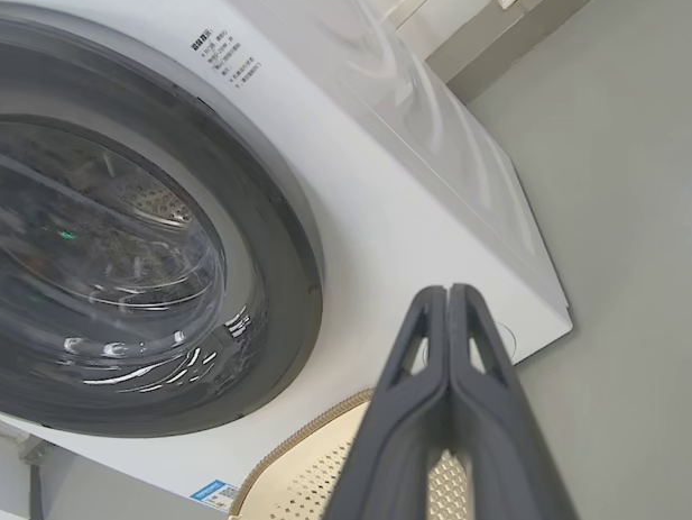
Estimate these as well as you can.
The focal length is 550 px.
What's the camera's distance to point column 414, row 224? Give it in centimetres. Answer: 50.8
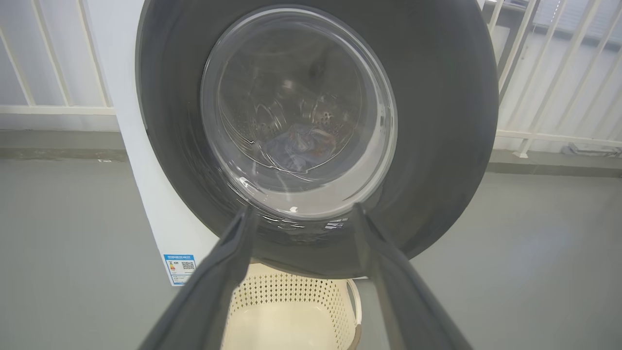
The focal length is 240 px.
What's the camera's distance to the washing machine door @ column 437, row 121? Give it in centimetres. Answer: 25.6
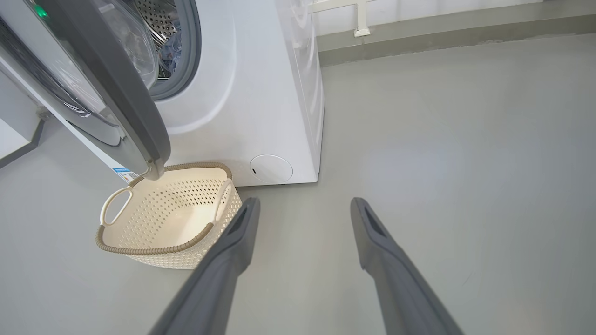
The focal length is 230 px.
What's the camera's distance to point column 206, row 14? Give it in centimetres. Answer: 34.0
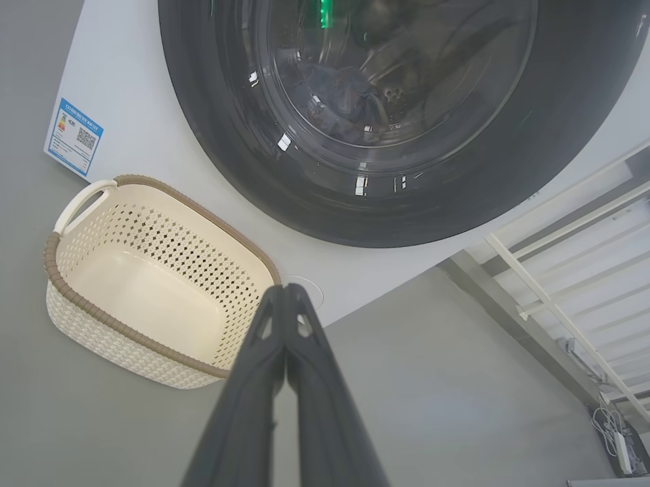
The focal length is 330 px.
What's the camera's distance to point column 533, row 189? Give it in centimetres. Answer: 39.3
